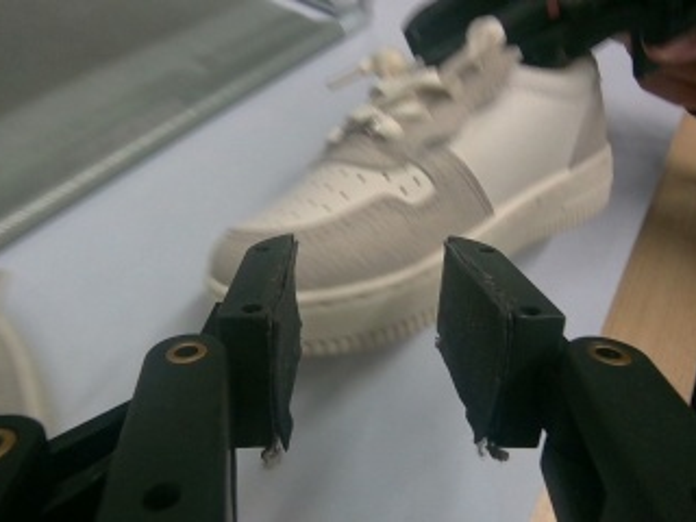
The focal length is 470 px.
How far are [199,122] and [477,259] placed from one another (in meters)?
0.189

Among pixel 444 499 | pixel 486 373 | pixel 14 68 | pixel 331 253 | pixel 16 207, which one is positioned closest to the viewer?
pixel 486 373

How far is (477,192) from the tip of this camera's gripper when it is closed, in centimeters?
5.1

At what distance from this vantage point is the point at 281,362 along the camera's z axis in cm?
7.8

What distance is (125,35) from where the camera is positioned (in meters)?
0.276

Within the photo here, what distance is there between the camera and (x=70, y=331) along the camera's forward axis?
0.160 meters

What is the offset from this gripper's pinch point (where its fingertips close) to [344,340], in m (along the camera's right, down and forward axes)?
(-0.005, 0.014, 0.014)

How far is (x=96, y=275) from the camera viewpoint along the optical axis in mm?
175

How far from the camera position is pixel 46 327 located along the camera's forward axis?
0.160 m

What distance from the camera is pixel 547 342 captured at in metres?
0.073

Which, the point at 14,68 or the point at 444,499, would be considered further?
the point at 14,68

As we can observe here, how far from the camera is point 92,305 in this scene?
16.7 centimetres

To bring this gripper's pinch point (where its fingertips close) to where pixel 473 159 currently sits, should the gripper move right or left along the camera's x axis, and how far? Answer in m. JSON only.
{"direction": "right", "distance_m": 0.032}

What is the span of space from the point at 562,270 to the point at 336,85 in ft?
0.519

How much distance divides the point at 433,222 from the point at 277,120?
0.466ft

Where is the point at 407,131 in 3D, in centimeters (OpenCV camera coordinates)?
(1.8, -3.9, 14.3)

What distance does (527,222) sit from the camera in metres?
0.155

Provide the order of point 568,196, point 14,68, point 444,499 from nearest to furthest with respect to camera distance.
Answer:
point 444,499
point 568,196
point 14,68

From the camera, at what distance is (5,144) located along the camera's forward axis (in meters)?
0.209

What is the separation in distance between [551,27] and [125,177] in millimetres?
178

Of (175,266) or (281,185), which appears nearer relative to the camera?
(175,266)

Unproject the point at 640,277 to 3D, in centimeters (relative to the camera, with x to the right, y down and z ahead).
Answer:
(12.4, 0.7, 20.6)

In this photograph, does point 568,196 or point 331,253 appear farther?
point 568,196

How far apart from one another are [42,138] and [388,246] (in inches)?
7.28

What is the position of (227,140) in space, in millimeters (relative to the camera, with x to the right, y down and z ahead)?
(-60, -60, 232)

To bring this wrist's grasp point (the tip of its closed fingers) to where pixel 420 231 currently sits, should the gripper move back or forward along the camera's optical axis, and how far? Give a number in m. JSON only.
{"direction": "forward", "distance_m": 0.019}
